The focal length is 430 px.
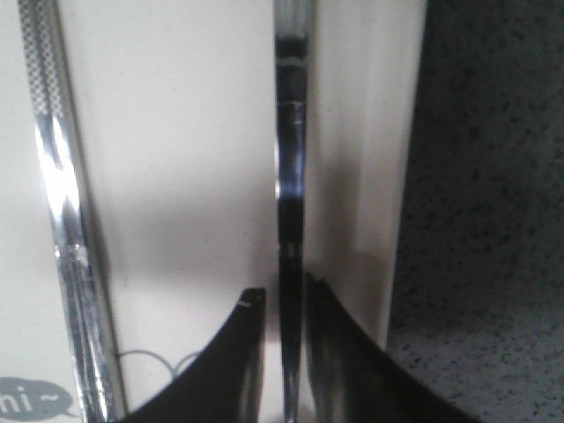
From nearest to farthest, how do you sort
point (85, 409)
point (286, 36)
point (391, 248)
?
point (286, 36)
point (391, 248)
point (85, 409)

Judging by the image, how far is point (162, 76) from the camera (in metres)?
0.110

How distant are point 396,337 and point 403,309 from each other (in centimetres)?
1.0

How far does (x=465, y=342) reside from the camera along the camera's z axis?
13.4cm

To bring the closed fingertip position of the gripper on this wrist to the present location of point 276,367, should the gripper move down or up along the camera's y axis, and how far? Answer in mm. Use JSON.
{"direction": "down", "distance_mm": 21}

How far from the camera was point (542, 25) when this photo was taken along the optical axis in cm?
10.6

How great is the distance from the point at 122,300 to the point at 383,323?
79 millimetres

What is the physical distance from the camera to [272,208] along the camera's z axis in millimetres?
119

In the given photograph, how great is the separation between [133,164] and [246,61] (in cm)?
4.1

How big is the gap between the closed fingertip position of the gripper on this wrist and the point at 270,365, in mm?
29

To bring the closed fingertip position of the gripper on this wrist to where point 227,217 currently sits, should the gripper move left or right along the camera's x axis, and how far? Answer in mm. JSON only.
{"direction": "left", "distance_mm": 17}

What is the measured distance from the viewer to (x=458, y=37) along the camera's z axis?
0.107 metres

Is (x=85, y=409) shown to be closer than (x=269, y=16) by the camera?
No

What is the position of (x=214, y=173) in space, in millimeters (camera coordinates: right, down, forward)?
(-18, -8, 118)

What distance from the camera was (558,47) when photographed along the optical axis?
0.349 ft

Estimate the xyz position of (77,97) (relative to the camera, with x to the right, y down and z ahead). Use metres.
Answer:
(-0.052, -0.027, 0.112)

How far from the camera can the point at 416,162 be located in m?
0.117

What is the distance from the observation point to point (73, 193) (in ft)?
0.394

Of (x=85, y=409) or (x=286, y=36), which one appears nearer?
(x=286, y=36)

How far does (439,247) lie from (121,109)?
0.095 metres

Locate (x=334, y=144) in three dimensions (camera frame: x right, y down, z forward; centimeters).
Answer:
(1.4, -1.5, 11.3)

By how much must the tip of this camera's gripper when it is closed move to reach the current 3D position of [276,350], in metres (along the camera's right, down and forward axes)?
(-0.004, 0.014, 0.019)

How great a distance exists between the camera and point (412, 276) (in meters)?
0.128

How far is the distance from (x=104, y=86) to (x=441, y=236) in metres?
0.099

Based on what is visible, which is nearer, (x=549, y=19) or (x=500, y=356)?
(x=549, y=19)

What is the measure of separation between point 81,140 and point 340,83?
0.228 ft

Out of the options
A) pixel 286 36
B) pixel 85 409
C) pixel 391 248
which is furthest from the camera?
pixel 85 409
